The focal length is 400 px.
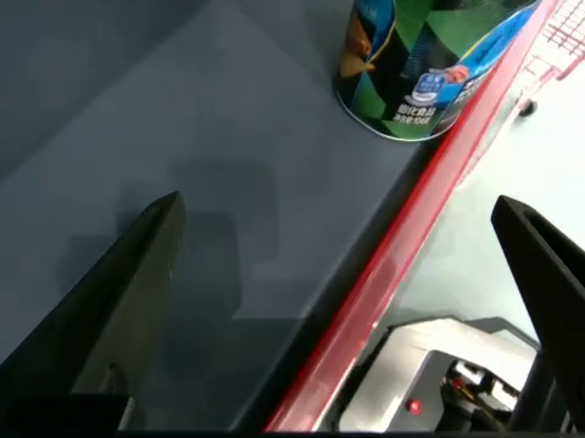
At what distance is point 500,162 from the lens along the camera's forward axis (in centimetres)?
137.0

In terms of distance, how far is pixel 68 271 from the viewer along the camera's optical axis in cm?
17.1

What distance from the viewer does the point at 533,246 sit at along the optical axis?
10.3 cm

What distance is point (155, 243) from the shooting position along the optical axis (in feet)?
0.352

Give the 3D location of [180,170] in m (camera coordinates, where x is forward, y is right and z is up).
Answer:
(0.192, -0.052, 0.022)

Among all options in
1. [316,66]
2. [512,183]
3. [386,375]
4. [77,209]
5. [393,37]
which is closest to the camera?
[393,37]

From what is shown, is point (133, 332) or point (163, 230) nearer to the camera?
point (133, 332)

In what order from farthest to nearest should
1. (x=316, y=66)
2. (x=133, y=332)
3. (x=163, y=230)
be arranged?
1. (x=316, y=66)
2. (x=163, y=230)
3. (x=133, y=332)

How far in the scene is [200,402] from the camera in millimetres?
154

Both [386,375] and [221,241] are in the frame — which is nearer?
[221,241]

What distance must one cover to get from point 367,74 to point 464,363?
95.4 cm

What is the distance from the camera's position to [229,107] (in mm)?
207

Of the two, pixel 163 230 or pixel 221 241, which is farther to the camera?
pixel 221 241

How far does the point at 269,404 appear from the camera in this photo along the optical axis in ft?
0.511

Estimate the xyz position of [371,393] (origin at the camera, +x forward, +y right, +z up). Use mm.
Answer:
(877, 176, -392)

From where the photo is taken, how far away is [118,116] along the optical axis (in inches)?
7.95

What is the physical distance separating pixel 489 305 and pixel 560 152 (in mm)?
636

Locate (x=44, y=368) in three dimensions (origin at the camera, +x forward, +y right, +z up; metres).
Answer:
(0.072, -0.044, -0.027)

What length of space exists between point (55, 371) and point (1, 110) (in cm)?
18.0

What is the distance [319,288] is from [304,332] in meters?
0.019

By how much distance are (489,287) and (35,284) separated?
1.293m

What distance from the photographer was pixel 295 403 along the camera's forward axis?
0.501ft
